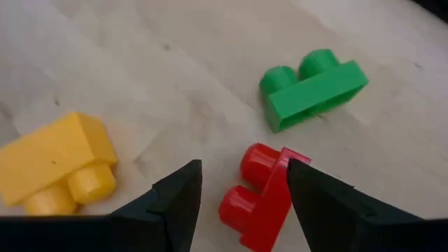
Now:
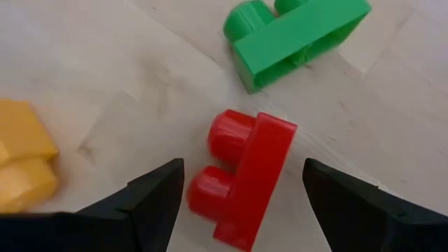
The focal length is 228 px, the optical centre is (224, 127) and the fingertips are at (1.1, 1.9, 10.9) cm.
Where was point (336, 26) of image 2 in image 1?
[344, 91]
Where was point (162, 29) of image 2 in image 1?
[211, 80]
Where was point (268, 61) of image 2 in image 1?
[292, 111]
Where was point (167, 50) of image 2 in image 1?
[213, 94]
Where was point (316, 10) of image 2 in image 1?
[330, 78]
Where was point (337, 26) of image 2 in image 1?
[345, 91]
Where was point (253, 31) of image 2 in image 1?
[282, 89]
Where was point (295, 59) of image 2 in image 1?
[311, 111]
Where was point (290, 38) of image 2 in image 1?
[310, 96]
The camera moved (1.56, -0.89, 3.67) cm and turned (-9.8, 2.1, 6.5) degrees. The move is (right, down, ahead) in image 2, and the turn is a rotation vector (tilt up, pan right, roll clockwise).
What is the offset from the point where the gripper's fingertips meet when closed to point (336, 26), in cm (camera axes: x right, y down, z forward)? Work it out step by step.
Match in image 1: (344, 91)
Lens distortion: small, but the parallax is too slight for a reliable depth
Depth by eye ~ 10.6 cm
Right of the camera = (x - centre x) * depth / focal length = (336 - 224) * 10.6 / 228 = 5.2 cm
Down from the camera = (y - centre y) * depth / focal length = (26 - 127) * 10.6 / 228 = -4.7 cm
Offset = (right, down, depth) - fingertips = (5.2, -4.7, 10.6) - (1.1, 1.9, 10.9) = (4.1, -6.6, -0.3) cm
Between the fingers? no
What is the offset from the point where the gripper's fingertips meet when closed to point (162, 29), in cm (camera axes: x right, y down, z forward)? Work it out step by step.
Match in image 1: (211, 80)
Lens distortion: small
Corrected for the turn = (211, 80) rotated by (9.8, -2.1, -6.5) degrees = (194, 40)
Disparity in x = 194 - 162 = 32 px
Pixels from centre = 194 - 224 = -30 px
Depth = (focal length * move right - pixels from centre * move ahead) / disparity = (228 * 1.56 - (-30) * 3.67) / 32 = (355.68 - (-110.1)) / 32 = 465.78 / 32 = 14.6 cm
Right of the camera = (x - centre x) * depth / focal length = (162 - 224) * 14.6 / 228 = -4.0 cm
Down from the camera = (y - centre y) * depth / focal length = (29 - 127) * 14.6 / 228 = -6.3 cm
Offset = (right, down, depth) - fingertips = (-4.0, -6.3, 14.6) - (1.1, 1.9, 10.9) = (-5.1, -8.2, 3.7) cm
Between the fingers? no
